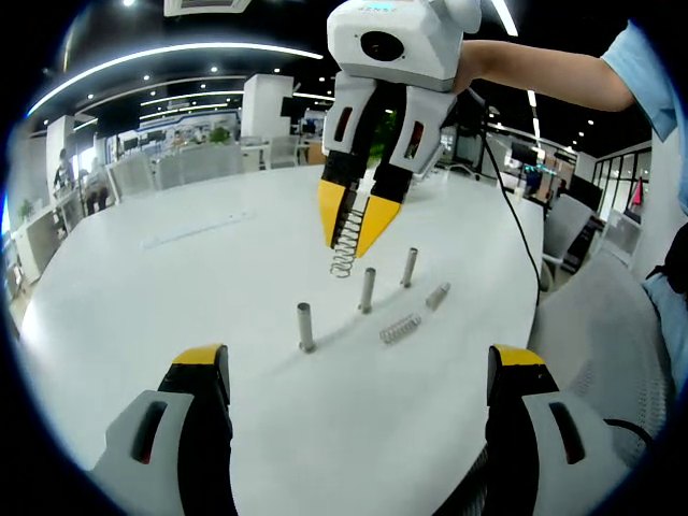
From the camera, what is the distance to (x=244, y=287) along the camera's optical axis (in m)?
0.28

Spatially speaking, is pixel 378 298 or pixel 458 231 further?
pixel 458 231

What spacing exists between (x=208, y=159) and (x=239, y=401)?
3.543 ft

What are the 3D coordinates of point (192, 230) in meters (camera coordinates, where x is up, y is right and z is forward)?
(0.044, -0.355, 0.411)

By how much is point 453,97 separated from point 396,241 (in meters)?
0.35

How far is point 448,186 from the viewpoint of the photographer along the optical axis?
1.11 m

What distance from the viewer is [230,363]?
17.7 centimetres

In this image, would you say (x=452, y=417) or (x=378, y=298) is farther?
(x=378, y=298)

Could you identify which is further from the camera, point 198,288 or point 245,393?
point 198,288

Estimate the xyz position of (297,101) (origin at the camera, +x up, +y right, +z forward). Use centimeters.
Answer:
(250.9, -95.5, 316.7)

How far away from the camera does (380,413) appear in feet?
0.51

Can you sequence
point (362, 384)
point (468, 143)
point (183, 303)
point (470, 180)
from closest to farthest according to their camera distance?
point (362, 384) < point (183, 303) < point (470, 180) < point (468, 143)

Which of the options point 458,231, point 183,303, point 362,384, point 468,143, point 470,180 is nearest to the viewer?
point 362,384

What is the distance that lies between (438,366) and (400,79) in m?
0.25

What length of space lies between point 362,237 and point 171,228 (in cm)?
50.9

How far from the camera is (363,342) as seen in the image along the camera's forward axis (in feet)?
0.74

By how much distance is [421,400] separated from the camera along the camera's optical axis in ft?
0.54

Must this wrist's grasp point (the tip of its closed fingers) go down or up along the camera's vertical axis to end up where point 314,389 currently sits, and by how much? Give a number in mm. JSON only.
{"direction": "down", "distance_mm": 63}

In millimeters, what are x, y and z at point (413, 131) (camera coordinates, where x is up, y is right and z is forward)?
(74, 37, 126)

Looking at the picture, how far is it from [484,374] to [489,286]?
7.30 inches

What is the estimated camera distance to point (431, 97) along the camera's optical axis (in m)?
0.11

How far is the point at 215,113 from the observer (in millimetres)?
4149

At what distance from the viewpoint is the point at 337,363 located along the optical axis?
0.20 m

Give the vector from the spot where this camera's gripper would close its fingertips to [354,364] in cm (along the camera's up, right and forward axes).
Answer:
(-5.1, -0.3, 8.3)

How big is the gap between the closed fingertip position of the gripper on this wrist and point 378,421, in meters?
0.09

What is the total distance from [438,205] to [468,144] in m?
5.70

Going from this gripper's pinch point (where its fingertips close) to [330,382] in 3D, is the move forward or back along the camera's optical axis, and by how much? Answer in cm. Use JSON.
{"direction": "forward", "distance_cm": 6.4}
